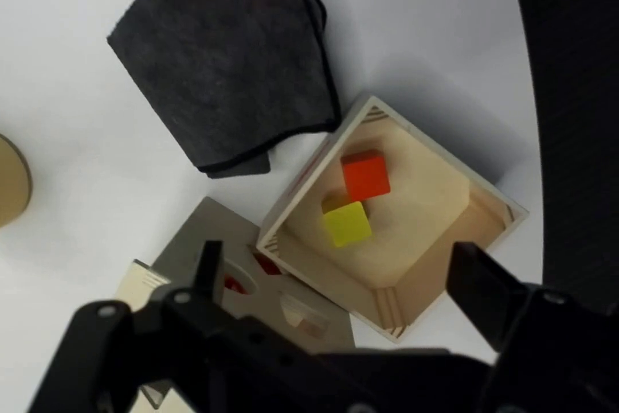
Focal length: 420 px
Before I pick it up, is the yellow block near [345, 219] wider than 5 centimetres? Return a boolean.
false
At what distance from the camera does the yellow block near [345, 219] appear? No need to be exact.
approx. 33 centimetres
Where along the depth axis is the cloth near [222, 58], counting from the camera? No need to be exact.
approx. 29 centimetres
